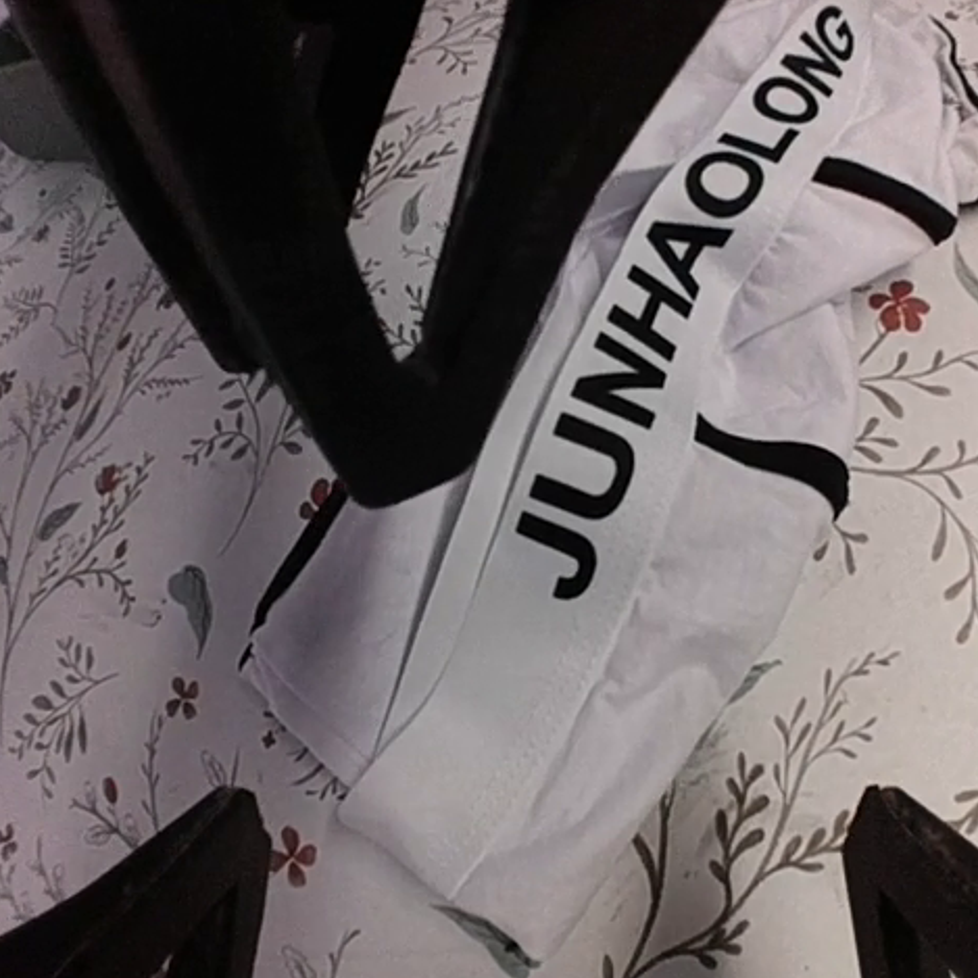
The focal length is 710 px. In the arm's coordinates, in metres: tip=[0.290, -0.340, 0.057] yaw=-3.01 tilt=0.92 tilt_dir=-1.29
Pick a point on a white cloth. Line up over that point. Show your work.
White cloth: pixel (522, 858)
Going straight down, the gripper lands at: (596, 828)
Gap right in the picture ≈ -0.014 m
Gap up in the picture ≈ -0.006 m
Picture right, in the arm's axes = (cos(yaw), sin(yaw)) = (cos(-3.01), sin(-3.01)) = (-0.991, -0.131)
Picture up, in the arm's axes = (-sin(yaw), cos(yaw)) = (0.131, -0.991)
Move = gap right × picture right + gap up × picture up = -0.014 × (-0.991, -0.131) + (-0.006) × (0.131, -0.991) = (0.013, 0.008) m
Goal = tip + move = (0.290, -0.340) + (0.013, 0.008) = (0.303, -0.332) m
Distance to move = √(0.013² + 0.008²) = 0.015 m
Already lined up (within 0.02 m)? 0.015 < 0.02, so yes
